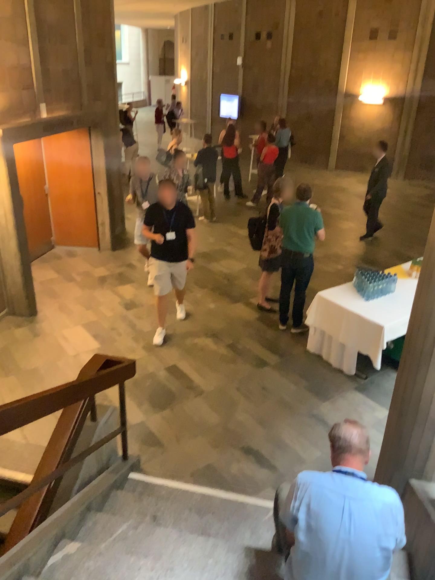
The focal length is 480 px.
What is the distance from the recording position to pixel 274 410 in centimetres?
459

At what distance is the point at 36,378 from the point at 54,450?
2024 millimetres

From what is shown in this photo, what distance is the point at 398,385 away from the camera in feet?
10.1

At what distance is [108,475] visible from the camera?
3.37m

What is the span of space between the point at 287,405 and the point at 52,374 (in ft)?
7.56

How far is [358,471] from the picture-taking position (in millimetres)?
2242

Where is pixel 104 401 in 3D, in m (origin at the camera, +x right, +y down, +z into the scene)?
(-0.88, 0.92, 3.77)

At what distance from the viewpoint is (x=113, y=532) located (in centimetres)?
283

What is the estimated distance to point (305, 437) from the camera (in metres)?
4.25

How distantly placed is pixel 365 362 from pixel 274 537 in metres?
3.03

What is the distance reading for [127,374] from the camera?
3387 mm

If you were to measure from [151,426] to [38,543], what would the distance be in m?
1.90

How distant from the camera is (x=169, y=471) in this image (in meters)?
3.83

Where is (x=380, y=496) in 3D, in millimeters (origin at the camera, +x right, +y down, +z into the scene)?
(714, 926, 2104)

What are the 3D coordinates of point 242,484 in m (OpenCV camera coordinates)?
(0.20, 1.55, 3.72)

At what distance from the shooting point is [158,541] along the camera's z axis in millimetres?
2799
